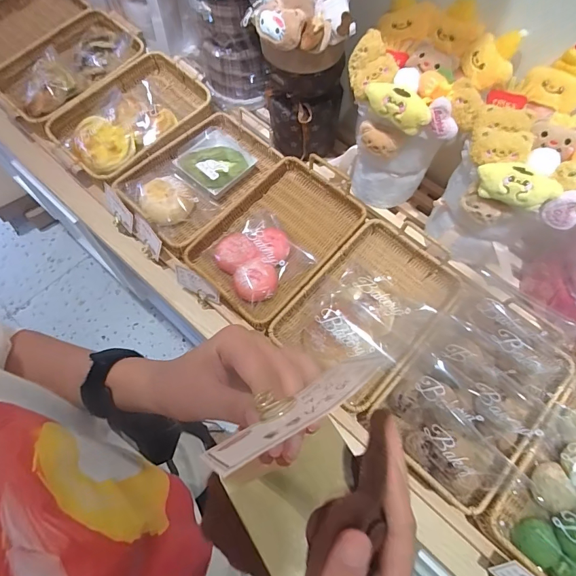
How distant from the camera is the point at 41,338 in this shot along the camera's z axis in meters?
0.36

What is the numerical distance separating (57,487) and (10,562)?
0.04 m

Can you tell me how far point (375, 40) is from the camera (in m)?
0.57

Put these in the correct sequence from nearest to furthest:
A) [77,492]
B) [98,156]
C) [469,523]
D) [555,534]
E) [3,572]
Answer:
[3,572]
[77,492]
[555,534]
[469,523]
[98,156]

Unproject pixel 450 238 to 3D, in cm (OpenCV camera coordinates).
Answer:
(28.0, -8.5, 66.6)

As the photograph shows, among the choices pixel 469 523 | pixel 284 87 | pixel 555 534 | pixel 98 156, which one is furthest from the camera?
pixel 98 156

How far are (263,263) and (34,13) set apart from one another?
0.96 meters

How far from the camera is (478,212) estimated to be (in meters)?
0.57

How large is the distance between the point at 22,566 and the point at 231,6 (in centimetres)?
83.3

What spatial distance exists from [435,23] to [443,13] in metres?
0.02

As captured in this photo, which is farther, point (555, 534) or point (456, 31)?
point (456, 31)

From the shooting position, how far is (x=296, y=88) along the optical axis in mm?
692

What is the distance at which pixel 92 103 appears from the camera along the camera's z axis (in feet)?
2.71

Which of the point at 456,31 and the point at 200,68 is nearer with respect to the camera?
the point at 456,31

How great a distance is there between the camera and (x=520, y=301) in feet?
2.01

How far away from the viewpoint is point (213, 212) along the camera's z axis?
0.76m

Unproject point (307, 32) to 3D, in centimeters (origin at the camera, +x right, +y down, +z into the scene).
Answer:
(2.9, -38.6, 58.5)

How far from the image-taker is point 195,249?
0.73 meters

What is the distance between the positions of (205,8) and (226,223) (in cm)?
39.5

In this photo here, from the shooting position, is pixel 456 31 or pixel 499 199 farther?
pixel 456 31

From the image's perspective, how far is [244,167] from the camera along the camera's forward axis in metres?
0.79

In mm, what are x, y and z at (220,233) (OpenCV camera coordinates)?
(-129, -105, 740)

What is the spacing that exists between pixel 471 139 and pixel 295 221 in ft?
1.08
